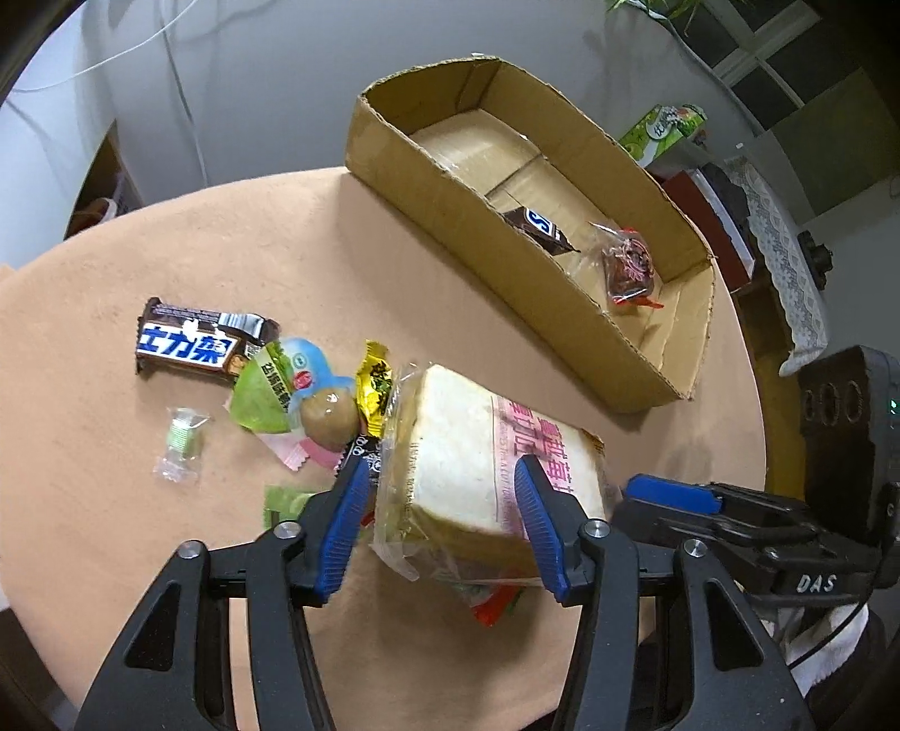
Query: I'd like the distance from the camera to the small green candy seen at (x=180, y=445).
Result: 0.128 meters.
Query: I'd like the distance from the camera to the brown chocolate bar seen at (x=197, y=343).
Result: 0.130 meters.
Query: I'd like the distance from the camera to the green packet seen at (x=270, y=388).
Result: 0.138 meters.
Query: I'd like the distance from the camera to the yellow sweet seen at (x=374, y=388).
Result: 0.157 meters.
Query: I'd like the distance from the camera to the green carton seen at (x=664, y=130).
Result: 0.540 meters.
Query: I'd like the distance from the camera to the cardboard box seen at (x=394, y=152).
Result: 0.153 meters.
